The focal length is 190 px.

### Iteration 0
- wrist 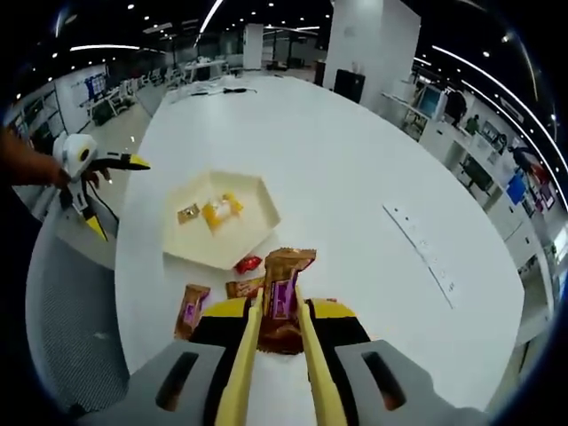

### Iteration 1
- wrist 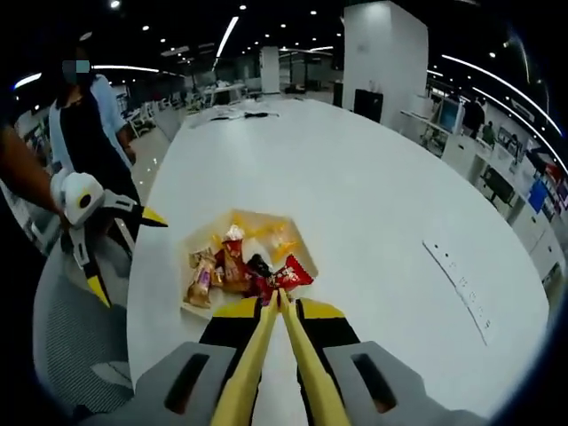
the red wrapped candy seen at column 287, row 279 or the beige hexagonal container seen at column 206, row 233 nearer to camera the red wrapped candy
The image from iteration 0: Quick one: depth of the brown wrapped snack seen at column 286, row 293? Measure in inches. approximately 4.8 inches
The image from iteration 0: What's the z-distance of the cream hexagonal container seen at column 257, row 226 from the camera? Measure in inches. approximately 12.7 inches
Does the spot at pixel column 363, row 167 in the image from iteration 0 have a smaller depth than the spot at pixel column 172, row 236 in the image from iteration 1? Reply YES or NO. NO
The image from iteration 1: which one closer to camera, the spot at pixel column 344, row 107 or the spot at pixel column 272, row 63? the spot at pixel column 344, row 107
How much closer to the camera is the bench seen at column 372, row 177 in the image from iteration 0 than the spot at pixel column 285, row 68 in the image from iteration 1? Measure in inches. 158.9 inches
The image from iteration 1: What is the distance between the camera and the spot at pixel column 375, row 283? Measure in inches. approximately 10.2 inches
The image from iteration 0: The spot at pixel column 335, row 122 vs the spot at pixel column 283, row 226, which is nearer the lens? the spot at pixel column 283, row 226
